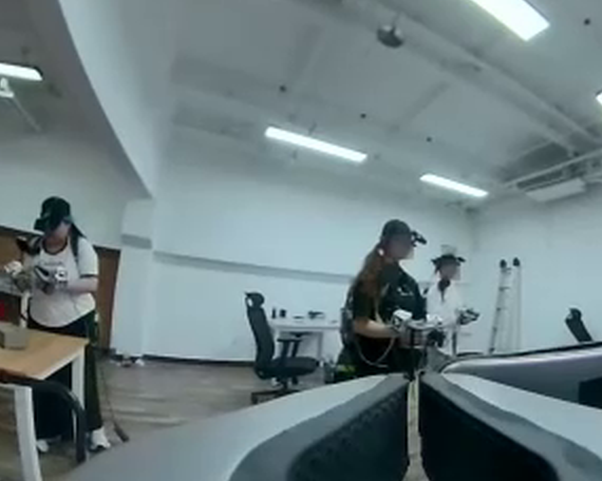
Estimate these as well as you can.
The spot at (165, 361) sits 4.79 metres from the camera.
The segment joining the spot at (189, 150) and the spot at (191, 416) has a length of 3.76 metres.
The spot at (535, 342) and the spot at (518, 226) sit about 2.18 metres from each other.
The spot at (518, 226) has a depth from the camera of 5.04 metres.
distance from the spot at (129, 125) to the spot at (224, 380) is roughly 3.12 metres
The picture puts the spot at (129, 125) at a depth of 2.82 metres.
